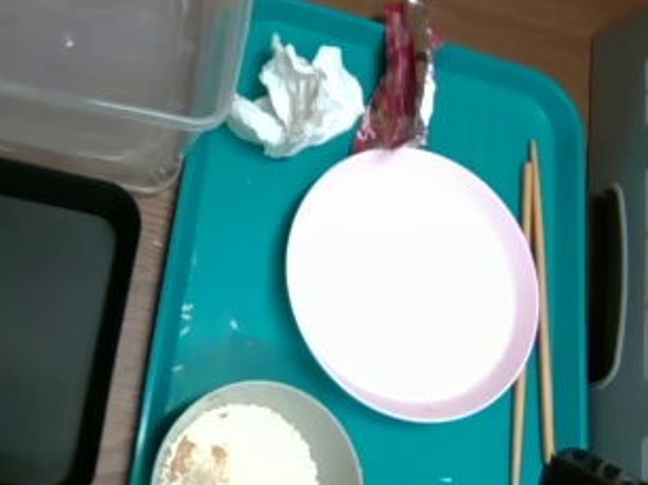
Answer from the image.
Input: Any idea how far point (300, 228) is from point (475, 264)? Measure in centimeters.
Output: It's about 13.7 centimeters.
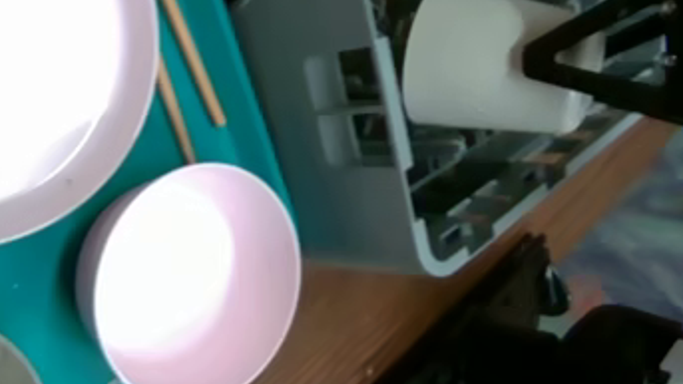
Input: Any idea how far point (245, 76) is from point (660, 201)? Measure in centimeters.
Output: It's about 75.4 centimeters.
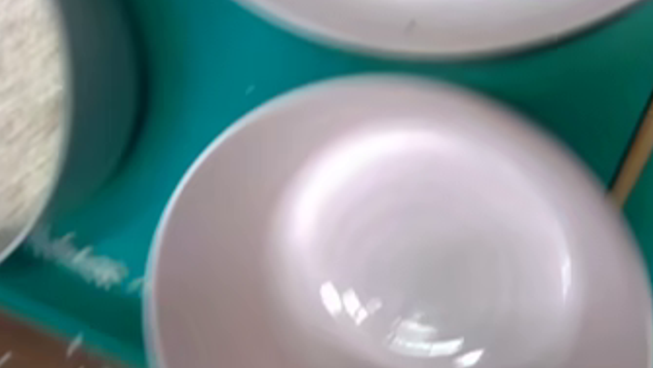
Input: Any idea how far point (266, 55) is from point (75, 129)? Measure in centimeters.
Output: It's about 5.6 centimeters.
